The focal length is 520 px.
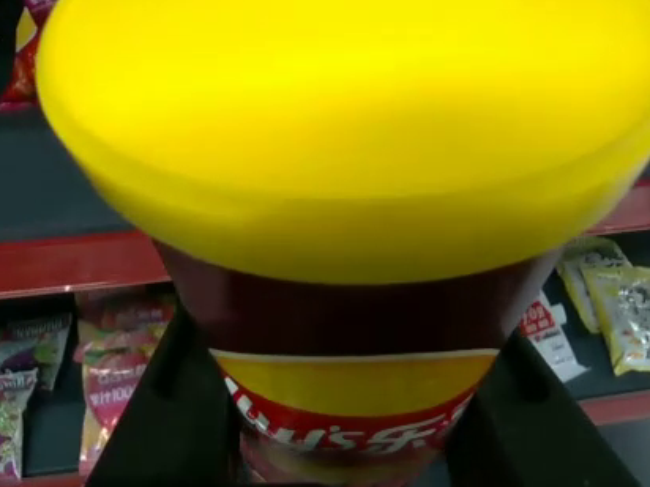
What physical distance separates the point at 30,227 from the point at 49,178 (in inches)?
2.31

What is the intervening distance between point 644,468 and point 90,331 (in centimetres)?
109.9

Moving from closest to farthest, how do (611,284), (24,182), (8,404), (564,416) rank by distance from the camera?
(564,416), (24,182), (8,404), (611,284)

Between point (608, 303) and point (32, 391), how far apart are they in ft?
2.813

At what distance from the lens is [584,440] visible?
0.236 feet

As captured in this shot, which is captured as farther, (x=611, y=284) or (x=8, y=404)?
(x=611, y=284)

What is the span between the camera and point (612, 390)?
0.747m

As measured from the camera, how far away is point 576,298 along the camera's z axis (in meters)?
0.846

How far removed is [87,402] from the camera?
660mm

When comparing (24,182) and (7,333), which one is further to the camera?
(7,333)

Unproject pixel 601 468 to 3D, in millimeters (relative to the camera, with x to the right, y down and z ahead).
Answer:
(36, 30, 69)

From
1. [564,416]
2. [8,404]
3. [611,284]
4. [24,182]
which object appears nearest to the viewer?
[564,416]

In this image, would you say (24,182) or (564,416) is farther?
(24,182)

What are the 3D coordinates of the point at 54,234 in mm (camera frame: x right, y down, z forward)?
(-185, -6, 340)

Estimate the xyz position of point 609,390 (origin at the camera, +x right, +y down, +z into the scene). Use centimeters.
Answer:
(40.4, 21.0, 74.7)

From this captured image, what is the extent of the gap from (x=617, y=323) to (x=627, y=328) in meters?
0.014

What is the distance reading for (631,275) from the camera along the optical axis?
0.866m

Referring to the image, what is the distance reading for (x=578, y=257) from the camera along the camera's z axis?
887mm

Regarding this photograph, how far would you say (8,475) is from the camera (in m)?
0.604

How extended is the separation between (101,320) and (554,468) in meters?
0.793

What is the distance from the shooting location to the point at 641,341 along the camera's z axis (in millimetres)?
784

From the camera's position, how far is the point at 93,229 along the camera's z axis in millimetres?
344

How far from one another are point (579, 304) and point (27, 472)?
0.837 meters
